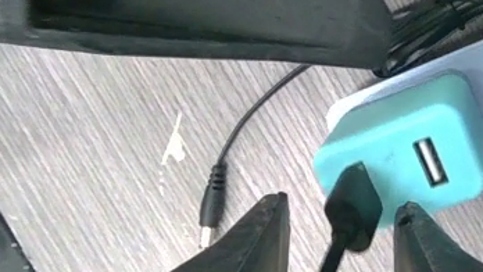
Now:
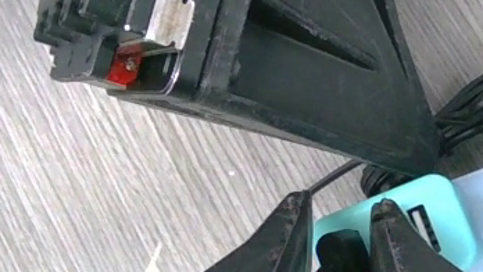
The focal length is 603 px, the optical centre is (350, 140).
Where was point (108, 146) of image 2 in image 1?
hidden
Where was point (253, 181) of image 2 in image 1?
hidden
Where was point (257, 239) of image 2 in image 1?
on the gripper
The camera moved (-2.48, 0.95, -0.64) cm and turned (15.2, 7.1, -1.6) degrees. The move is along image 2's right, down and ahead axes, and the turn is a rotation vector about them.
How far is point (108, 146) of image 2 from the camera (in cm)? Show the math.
Match in image 1: hidden, so can't triangulate
Estimated depth: about 24.4 cm
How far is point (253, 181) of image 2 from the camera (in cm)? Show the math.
Match in image 1: hidden, so can't triangulate
Estimated depth: about 23.4 cm
